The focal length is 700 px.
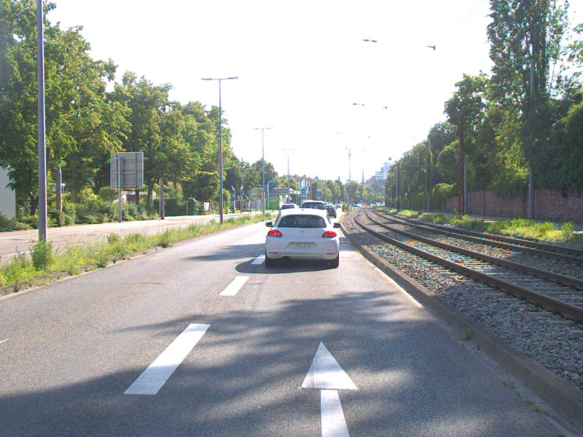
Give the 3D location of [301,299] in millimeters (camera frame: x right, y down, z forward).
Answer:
(150, 1165, 10648)

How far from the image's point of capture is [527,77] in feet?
155

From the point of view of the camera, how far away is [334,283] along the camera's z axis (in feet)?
42.2

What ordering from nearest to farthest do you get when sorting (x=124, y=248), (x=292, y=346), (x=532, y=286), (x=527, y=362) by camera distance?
(x=527, y=362)
(x=292, y=346)
(x=532, y=286)
(x=124, y=248)

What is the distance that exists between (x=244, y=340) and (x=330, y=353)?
3.84 feet

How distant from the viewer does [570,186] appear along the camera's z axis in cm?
3980

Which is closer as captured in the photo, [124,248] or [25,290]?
[25,290]

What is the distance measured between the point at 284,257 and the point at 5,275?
21.0 ft

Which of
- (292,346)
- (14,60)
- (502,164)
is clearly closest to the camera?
(292,346)

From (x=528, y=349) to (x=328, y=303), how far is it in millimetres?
4262

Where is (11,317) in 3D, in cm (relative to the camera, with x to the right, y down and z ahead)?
(-360, 122, 928)

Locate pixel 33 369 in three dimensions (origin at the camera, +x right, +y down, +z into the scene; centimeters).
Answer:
(-229, 128, 638)

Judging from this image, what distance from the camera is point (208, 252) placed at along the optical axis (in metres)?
20.4

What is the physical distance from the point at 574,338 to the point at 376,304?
12.5 ft

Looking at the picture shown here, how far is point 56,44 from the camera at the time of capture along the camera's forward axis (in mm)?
40700

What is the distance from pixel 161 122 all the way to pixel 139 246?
192 feet

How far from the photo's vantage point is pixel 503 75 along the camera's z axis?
157ft

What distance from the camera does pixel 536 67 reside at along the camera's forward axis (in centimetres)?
4816

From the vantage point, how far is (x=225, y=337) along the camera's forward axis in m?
7.76

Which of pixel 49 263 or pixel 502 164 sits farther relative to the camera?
pixel 502 164

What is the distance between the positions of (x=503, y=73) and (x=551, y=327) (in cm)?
4336

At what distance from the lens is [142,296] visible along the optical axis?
37.1 feet
